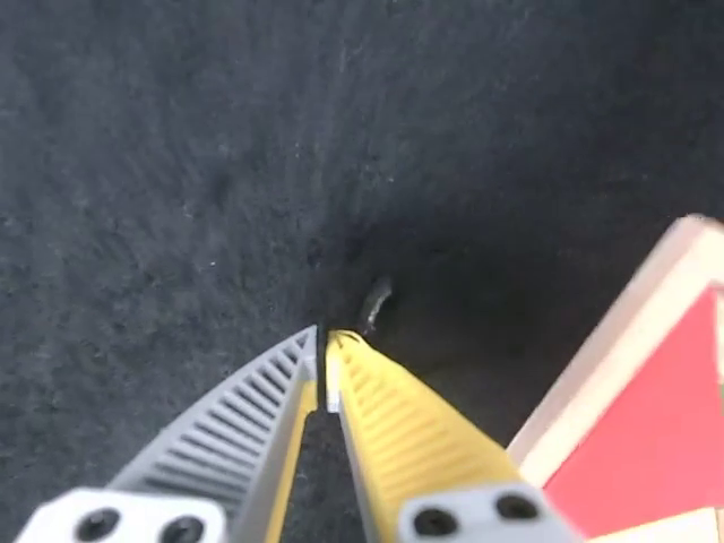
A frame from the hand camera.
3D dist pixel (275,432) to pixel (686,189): 10.1 cm
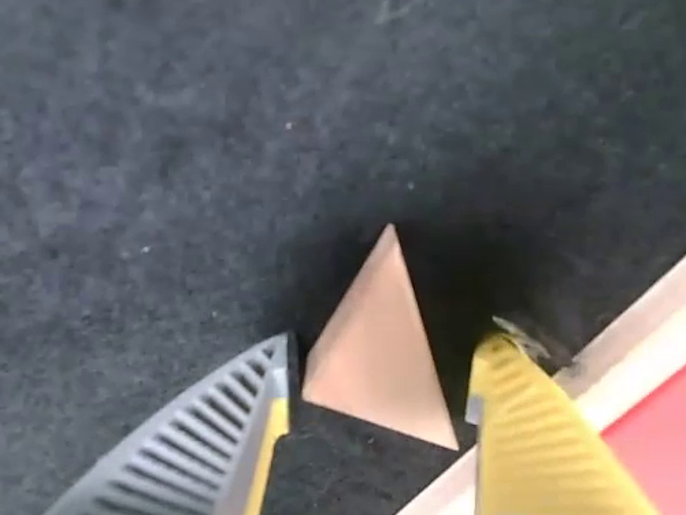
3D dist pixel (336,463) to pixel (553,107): 7.7 cm
